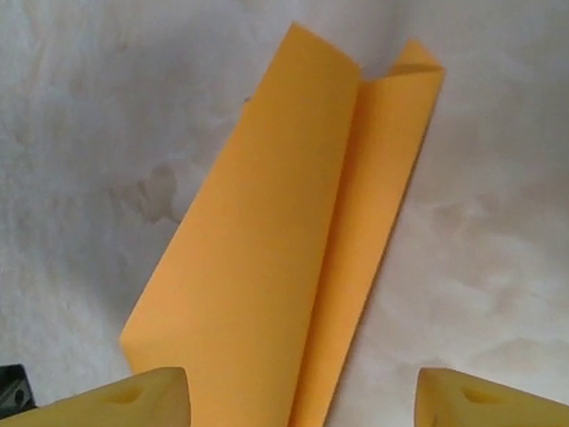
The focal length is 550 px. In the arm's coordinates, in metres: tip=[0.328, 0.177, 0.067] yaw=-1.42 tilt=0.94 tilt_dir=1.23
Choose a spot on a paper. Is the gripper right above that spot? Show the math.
Paper: at (251, 302)
Spot straight below the gripper: (484, 328)
Error right in the picture ≈ -0.048 m
Error up in the picture ≈ 0.002 m
Picture right, in the arm's axes = (cos(yaw), sin(yaw)) = (cos(-1.42), sin(-1.42)) = (0.150, -0.989)
Picture up, in the arm's axes = (-sin(yaw), cos(yaw)) = (0.989, 0.150)
Move = error right × picture right + error up × picture up = -0.048 × (0.150, -0.989) + 0.002 × (0.989, 0.150) = (-0.005, 0.048) m
Goal = tip + move = (0.328, 0.177) + (-0.005, 0.048) = (0.323, 0.225) m
Distance to move = √((-0.005)² + 0.048²) = 0.048 m
Lined up (within 0.02 m)? 0.048 ≥ 0.02, so no
